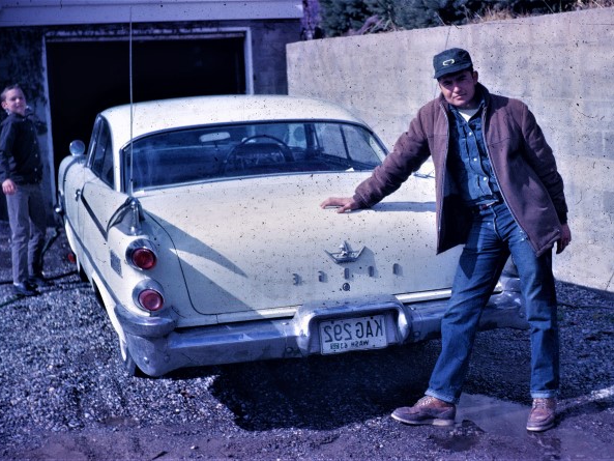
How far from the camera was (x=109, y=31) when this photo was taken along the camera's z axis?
11.3 metres

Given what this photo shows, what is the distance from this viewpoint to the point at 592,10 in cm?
621

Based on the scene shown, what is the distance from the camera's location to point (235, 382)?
5.06m

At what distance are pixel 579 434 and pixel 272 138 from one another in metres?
2.56

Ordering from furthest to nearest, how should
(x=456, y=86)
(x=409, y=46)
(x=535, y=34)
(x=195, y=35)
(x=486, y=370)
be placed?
1. (x=195, y=35)
2. (x=409, y=46)
3. (x=535, y=34)
4. (x=486, y=370)
5. (x=456, y=86)

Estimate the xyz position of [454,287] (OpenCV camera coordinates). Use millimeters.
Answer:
(722, 280, 4378)

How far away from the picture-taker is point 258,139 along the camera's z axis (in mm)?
5535

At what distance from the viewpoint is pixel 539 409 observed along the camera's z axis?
13.9 ft

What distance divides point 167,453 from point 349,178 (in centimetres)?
196

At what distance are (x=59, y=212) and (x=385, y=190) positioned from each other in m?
3.67

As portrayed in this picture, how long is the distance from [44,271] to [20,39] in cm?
415

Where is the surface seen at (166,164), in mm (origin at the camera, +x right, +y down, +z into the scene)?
(-828, -390, 5243)

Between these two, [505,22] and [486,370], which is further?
[505,22]

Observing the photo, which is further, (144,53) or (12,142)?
(144,53)

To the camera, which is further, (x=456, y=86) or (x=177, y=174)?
(x=177, y=174)

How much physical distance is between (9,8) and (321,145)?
264 inches

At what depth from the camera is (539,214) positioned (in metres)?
4.05

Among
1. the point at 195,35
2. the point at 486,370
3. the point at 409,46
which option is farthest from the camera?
the point at 195,35

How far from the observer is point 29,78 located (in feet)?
35.9

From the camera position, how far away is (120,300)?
14.5 feet

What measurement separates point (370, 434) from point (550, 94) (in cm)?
352

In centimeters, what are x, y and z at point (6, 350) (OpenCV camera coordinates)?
(-191, 76, 567)

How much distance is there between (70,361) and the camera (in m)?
5.43
